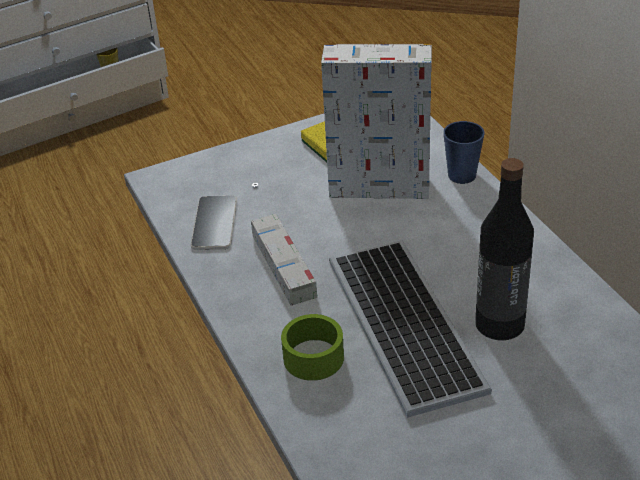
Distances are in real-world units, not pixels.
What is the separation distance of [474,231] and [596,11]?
19.76 inches

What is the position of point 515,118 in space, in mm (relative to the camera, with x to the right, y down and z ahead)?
(435, -270, 2355)

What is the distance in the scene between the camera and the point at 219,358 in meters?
2.919

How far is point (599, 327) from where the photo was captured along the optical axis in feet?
5.309

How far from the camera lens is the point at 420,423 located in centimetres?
149.1

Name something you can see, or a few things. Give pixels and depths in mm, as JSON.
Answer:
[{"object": "box", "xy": [284, 259], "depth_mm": 1724}]

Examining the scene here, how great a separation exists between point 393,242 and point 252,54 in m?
2.562

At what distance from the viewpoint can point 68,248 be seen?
10.899ft

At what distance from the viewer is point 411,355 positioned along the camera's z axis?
1.574 metres

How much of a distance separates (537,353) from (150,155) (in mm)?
2347

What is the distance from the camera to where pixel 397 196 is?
1.888m

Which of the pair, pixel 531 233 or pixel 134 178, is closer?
pixel 531 233

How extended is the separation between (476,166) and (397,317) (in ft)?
1.313

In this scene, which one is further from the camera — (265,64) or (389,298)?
(265,64)

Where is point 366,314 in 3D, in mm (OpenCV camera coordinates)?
(72, 115, 1642)

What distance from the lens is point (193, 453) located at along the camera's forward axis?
2667 mm

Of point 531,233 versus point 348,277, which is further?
point 348,277

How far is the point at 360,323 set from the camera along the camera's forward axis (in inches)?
64.73
